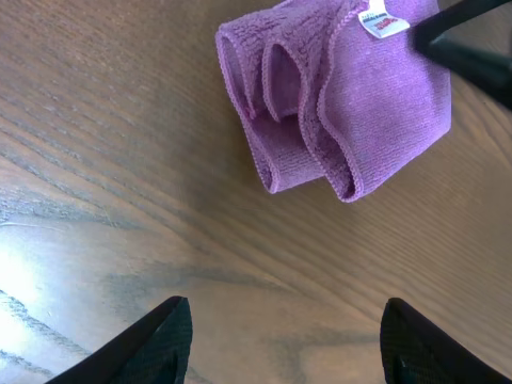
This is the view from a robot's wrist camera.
Taking max over x of the image's centre point and the white tag located at 383,26, which would be picked, the centre or the object?
Options: the centre | the object
-> the object
To push the cloth located at 340,97 off the nearer of the photo's left and right edges, which side of it do I poke, right or left?
Options: right | left
-> left
Does a leftward nudge carry the white tag located at 383,26 away from the centre or toward the centre of the image?
Options: toward the centre | away from the centre
-> toward the centre
Laying a cloth over one half of the frame, right or left, which half leaves the part of the cloth located at 340,97 covered?
Options: left | right
-> right
